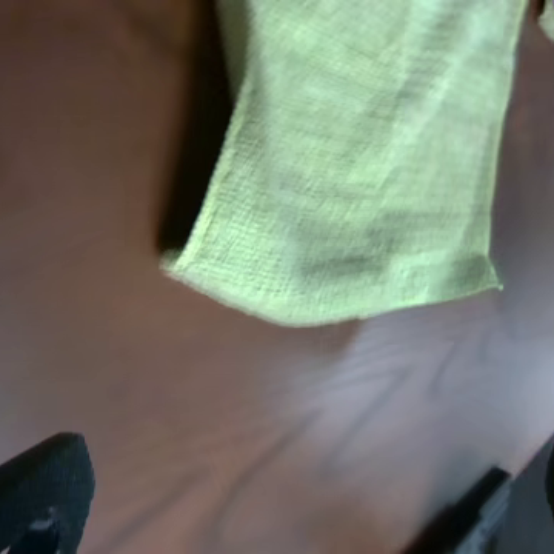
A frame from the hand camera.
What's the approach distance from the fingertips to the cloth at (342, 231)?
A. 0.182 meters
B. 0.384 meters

A

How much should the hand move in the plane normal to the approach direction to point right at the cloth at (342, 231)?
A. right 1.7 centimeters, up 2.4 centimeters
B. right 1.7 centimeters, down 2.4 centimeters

B

